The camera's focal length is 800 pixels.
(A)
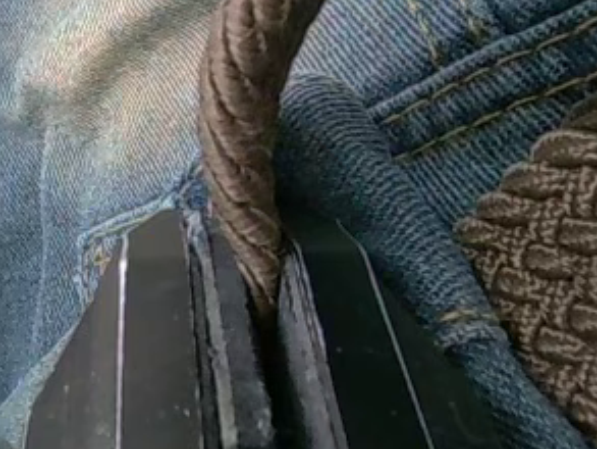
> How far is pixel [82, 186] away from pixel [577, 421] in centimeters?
9.9
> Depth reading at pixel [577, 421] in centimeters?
8.2
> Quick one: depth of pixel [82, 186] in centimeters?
14.9
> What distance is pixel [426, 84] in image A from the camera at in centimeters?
9.6
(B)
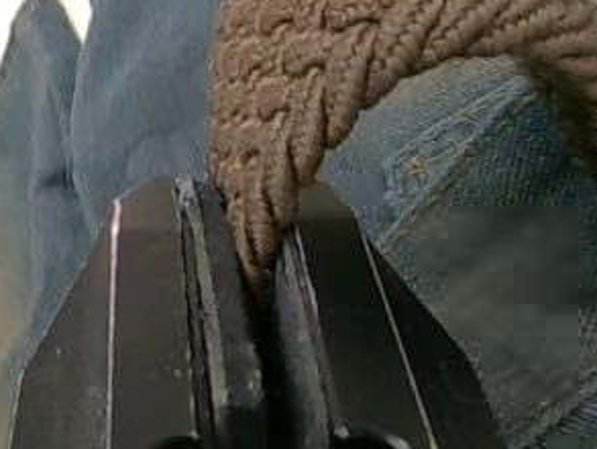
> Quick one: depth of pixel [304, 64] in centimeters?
7.3
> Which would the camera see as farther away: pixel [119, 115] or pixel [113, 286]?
pixel [119, 115]
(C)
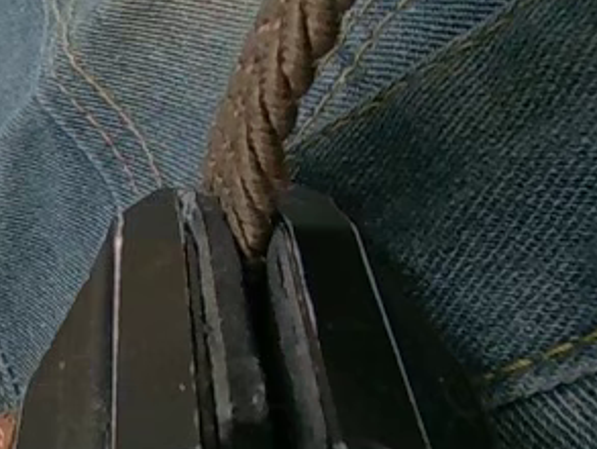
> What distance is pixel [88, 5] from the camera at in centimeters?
16.2
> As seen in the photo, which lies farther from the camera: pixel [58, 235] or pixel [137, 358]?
pixel [58, 235]
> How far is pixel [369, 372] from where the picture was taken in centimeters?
6.5
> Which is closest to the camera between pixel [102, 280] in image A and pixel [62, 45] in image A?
pixel [102, 280] in image A
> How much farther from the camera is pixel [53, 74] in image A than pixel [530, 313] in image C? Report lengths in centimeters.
6.4
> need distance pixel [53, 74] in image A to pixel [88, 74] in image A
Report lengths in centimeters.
1.1
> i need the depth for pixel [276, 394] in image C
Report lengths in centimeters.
6.8
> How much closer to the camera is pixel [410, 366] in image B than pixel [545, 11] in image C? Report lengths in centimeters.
2.5
